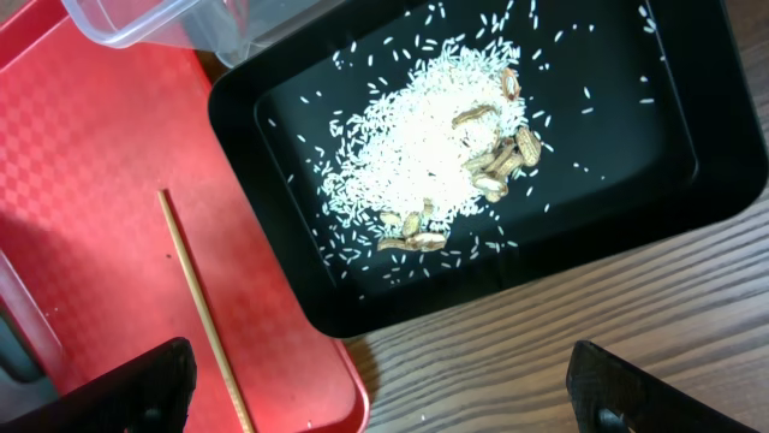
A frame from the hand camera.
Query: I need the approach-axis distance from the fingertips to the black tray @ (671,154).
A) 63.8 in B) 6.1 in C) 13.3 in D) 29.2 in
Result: B
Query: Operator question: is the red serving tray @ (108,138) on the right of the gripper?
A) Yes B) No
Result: B
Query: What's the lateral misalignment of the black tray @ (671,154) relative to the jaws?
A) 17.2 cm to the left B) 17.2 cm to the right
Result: B
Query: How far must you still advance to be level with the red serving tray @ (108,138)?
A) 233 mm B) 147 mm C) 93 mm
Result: A
